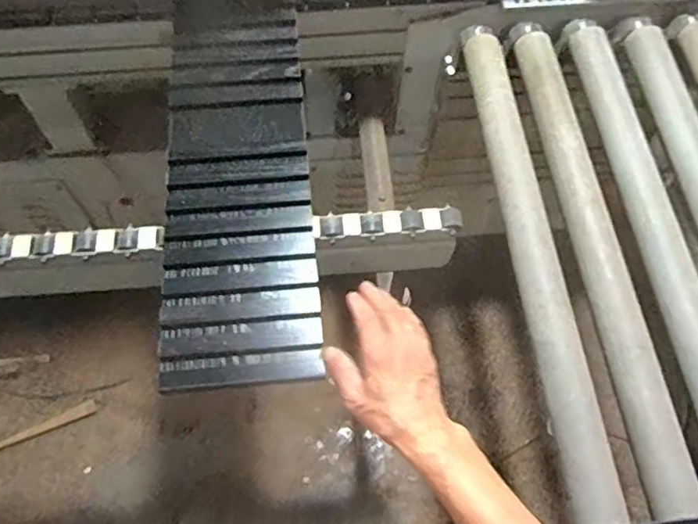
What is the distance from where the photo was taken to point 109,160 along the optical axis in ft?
3.933

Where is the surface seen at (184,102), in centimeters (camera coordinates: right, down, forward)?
(-21.9, -21.3, 79.3)

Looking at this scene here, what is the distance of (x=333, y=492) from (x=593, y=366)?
37.71 inches

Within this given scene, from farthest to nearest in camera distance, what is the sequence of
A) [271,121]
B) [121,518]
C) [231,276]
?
[121,518] > [271,121] > [231,276]

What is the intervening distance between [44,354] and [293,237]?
1.186 metres

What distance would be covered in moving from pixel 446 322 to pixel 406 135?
63.2 cm

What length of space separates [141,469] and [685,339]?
4.204ft

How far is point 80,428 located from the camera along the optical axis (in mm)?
1533

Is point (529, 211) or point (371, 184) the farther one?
point (371, 184)

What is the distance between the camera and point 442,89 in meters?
1.021

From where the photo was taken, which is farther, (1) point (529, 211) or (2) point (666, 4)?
(2) point (666, 4)

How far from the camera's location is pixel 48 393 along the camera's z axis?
1.559 metres

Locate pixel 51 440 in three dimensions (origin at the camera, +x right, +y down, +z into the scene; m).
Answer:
(-0.761, 0.456, 1.516)

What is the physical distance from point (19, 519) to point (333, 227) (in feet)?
4.085

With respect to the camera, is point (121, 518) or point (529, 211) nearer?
point (529, 211)

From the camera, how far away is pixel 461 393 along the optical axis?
1571 millimetres

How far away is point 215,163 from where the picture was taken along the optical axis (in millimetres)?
757

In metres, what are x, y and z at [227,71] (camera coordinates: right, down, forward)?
(-0.168, -0.262, 0.819)

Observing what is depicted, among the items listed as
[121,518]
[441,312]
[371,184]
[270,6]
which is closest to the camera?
[270,6]

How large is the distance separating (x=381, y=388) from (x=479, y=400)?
1.119 metres

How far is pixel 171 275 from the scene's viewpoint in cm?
68.1

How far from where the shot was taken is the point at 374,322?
55.6 centimetres

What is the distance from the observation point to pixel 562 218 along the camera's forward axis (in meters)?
0.773
